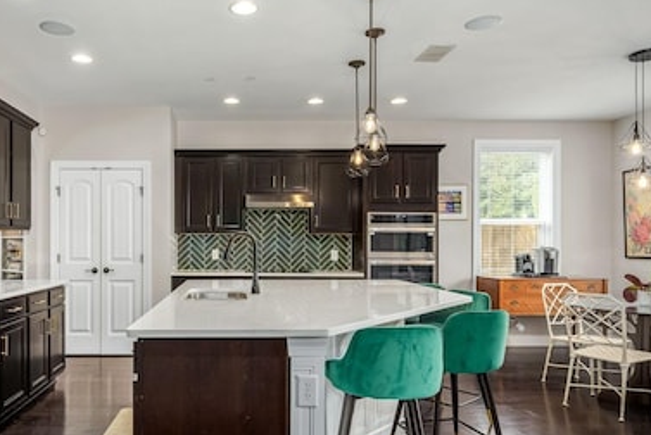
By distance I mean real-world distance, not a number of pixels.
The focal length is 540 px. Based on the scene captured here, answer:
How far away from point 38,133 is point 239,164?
218cm

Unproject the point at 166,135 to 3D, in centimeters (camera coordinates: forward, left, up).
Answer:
(592, 175, 88)

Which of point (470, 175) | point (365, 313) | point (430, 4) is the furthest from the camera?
point (470, 175)

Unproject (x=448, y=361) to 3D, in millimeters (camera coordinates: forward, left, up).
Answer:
(2682, -598, -717)

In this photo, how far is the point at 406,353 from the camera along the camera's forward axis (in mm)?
2162

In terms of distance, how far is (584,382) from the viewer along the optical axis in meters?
4.95

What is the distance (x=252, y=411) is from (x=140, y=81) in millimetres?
3932

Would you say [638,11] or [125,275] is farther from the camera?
[125,275]

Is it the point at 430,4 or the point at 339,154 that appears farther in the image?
the point at 339,154

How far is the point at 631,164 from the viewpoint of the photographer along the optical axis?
263 inches

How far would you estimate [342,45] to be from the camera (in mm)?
4278

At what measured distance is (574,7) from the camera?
375cm

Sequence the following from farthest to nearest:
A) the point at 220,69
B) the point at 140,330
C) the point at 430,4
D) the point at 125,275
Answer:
the point at 125,275
the point at 220,69
the point at 430,4
the point at 140,330

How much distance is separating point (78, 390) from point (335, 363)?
303 centimetres

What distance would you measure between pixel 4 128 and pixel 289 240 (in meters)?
3.27

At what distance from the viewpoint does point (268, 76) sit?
16.3 feet

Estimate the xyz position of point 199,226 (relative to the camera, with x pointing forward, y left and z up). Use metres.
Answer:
(6.13, 1.45, -0.12)

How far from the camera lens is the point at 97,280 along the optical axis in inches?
225

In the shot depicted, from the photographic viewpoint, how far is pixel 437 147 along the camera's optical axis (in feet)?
20.7

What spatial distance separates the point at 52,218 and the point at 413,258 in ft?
13.0

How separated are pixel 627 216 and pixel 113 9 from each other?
5.92 meters

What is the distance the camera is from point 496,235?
6879 millimetres

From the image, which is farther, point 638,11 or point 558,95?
point 558,95
